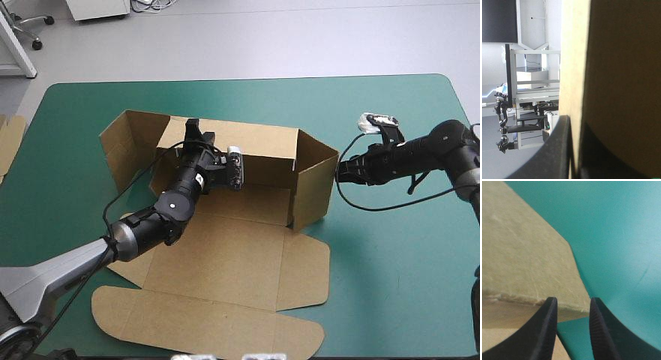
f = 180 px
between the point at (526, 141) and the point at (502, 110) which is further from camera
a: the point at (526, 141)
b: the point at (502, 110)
a: the point at (526, 141)

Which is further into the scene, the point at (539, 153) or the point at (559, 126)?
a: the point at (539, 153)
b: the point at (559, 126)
b: the point at (559, 126)

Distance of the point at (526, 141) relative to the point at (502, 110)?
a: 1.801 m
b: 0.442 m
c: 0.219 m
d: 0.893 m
d: 0.893 m

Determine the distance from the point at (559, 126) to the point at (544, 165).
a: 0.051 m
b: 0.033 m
b: 0.033 m

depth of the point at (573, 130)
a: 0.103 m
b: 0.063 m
a: 0.103 m

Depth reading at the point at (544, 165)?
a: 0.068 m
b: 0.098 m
a: 0.068 m

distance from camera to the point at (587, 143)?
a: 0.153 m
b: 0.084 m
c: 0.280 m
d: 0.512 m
b: 0.084 m

